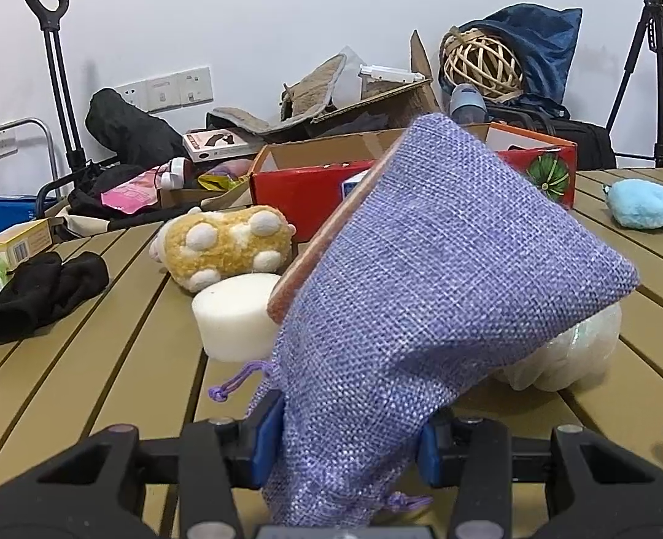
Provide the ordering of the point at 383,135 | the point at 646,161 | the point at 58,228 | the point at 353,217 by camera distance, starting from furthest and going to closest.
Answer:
the point at 646,161
the point at 58,228
the point at 383,135
the point at 353,217

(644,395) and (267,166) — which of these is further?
(267,166)

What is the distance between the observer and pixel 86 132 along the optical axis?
104.3cm

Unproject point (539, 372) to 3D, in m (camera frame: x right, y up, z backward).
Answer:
(0.088, -0.043, -0.176)

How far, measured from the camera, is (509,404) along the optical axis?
0.192 metres

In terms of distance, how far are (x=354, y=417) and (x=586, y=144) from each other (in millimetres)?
914

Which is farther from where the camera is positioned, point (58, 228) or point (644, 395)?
point (58, 228)

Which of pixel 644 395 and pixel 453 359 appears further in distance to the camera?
pixel 644 395

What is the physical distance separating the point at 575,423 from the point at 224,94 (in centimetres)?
112.2

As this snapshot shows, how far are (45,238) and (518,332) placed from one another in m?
0.674

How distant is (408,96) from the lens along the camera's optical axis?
0.763 metres

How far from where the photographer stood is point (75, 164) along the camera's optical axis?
855mm

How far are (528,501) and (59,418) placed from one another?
238 millimetres

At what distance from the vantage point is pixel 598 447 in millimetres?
78

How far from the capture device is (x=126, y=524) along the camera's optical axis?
0.057 metres

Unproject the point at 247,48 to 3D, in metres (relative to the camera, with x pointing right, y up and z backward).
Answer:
(-0.215, 0.559, -1.056)

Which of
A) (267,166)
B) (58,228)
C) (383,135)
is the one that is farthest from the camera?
(58,228)

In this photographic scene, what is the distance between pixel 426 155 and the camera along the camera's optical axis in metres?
0.143

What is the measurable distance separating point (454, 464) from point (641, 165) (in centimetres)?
147.7

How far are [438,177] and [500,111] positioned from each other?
68.9cm

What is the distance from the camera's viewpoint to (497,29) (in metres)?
0.933

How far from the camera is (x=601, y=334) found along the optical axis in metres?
0.174

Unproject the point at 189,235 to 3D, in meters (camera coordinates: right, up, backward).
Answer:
(-0.105, 0.026, -0.329)
